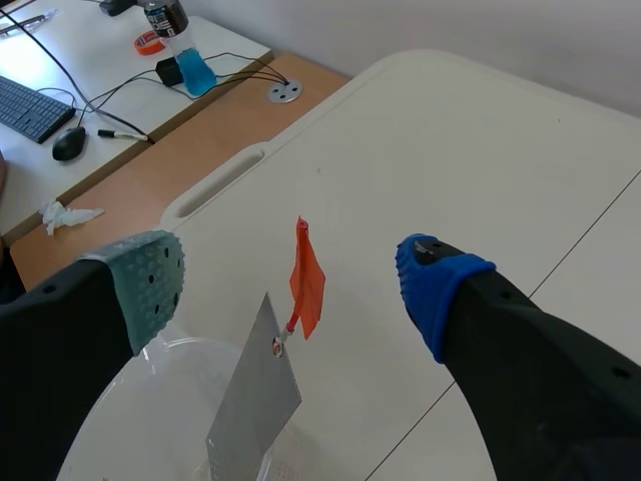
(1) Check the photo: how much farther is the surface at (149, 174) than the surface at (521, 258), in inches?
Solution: 19.1 inches
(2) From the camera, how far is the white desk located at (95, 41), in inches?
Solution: 44.6 inches
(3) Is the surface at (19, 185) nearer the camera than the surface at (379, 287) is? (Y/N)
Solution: N
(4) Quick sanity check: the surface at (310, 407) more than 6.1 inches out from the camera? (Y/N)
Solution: Y
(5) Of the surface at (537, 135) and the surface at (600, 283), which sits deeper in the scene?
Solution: the surface at (537, 135)
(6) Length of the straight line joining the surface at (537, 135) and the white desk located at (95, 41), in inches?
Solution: 50.1 inches
